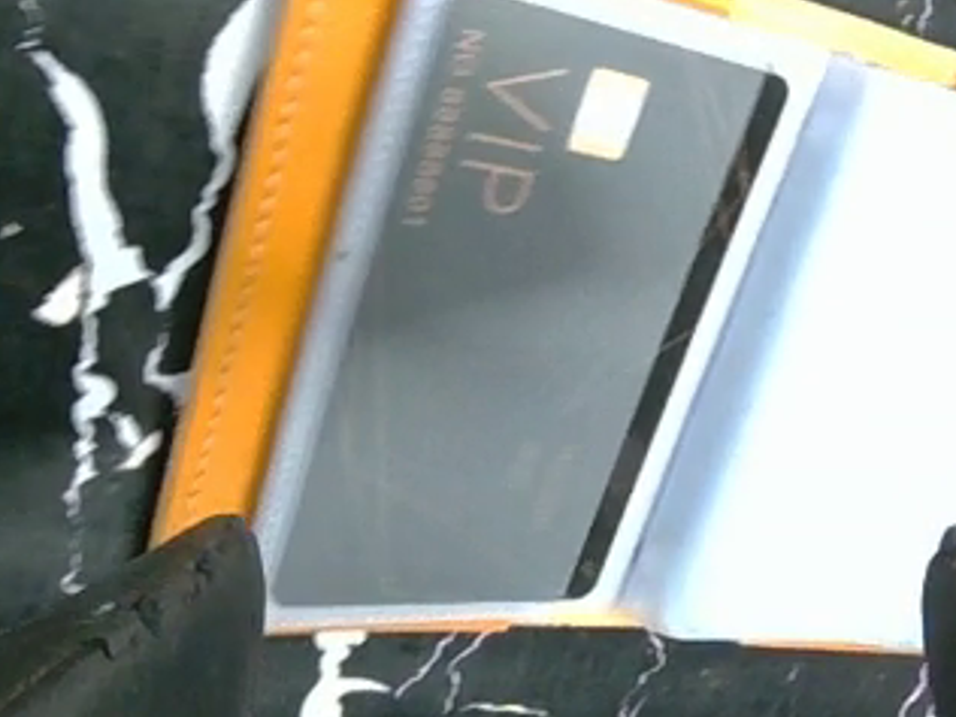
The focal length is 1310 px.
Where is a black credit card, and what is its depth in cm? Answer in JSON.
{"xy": [582, 143], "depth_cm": 16.9}
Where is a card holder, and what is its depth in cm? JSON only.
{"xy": [700, 267], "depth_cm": 18.6}
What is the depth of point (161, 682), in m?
0.115
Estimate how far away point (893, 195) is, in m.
0.191
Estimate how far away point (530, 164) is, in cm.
16.7
